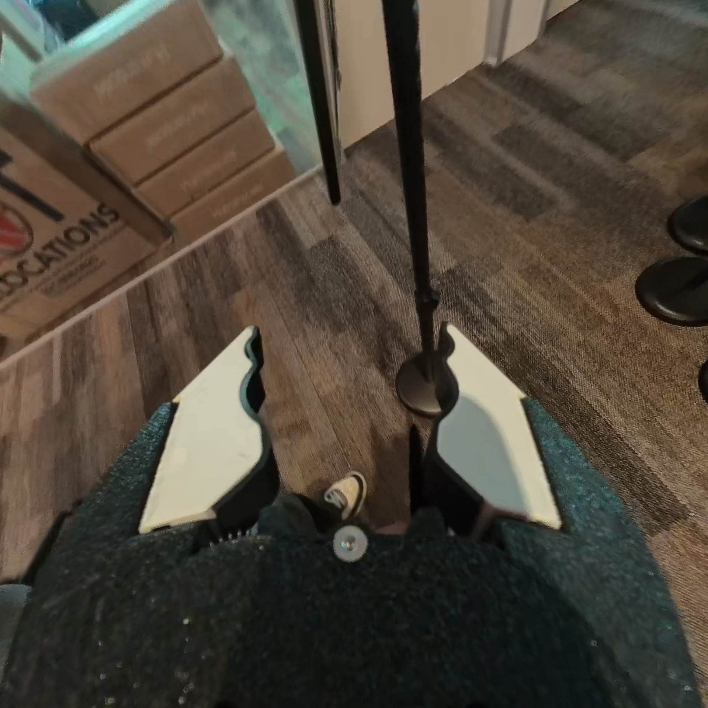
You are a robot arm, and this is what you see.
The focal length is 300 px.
What distance is there between pixel 249,174 and pixel 31,38 (feet)? Round it. Answer: ~7 feet
In terms of distance from the camera, by what margin does pixel 502,89 exceed pixel 469,442 (feet)? Round it. Answer: ~5 feet
Distance from camera to pixel 58,383 minus distance to pixel 233,80: what is it (feet)? Round it. Answer: ~1 foot
Of pixel 271,425 and pixel 31,38, which sits deeper in the scene? Answer: Pixel 31,38
What is the distance between the camera and pixel 249,174 (feet)? Round it. Answer: ~5 feet
Could you work out the distance between pixel 469,442 and pixel 271,425 (feet)? Round it. Answer: ~4 feet
